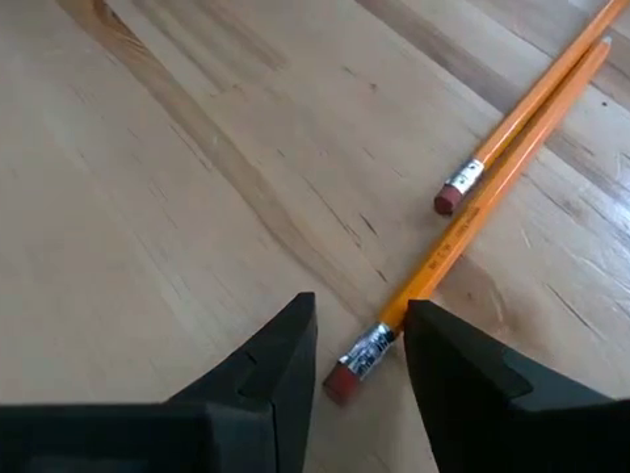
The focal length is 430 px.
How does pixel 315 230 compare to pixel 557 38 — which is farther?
pixel 557 38

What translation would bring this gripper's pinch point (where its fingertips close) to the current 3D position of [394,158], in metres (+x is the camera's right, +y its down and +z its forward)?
(0.008, -0.039, 0.002)

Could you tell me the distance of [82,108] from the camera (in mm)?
109

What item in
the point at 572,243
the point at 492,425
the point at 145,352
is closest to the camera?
the point at 492,425

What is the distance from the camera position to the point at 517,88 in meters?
0.128

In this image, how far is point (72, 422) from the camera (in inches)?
1.36

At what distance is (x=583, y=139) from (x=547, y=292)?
0.053m

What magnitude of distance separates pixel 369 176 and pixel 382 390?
4.9 cm

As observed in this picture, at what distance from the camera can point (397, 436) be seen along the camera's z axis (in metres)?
0.078

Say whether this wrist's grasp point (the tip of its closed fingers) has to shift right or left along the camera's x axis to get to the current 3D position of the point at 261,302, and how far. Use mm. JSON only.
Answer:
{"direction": "left", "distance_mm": 23}

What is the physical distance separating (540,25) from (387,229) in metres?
0.105

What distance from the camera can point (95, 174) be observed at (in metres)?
0.100

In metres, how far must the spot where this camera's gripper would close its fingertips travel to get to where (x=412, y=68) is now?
0.073

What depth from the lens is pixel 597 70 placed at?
136 mm

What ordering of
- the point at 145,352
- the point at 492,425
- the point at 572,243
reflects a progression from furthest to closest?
the point at 572,243
the point at 145,352
the point at 492,425

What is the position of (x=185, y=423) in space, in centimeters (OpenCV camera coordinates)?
(-1.0, 1.5, 3.4)

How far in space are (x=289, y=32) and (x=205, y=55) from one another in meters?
0.027

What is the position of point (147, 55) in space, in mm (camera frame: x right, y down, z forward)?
(-47, -50, 119)

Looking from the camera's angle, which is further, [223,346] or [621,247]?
[621,247]

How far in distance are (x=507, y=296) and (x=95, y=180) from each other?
0.098 metres

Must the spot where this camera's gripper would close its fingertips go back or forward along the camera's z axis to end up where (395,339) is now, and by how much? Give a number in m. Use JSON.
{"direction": "back", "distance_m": 0.026}

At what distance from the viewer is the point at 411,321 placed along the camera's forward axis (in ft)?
0.284

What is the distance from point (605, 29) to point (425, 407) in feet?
0.486

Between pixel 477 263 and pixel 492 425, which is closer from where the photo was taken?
pixel 492 425

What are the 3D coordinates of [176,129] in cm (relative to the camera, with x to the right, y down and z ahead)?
(-3.5, -2.7, 10.8)

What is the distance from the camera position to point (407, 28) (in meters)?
0.135

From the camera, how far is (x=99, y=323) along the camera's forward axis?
0.276 ft
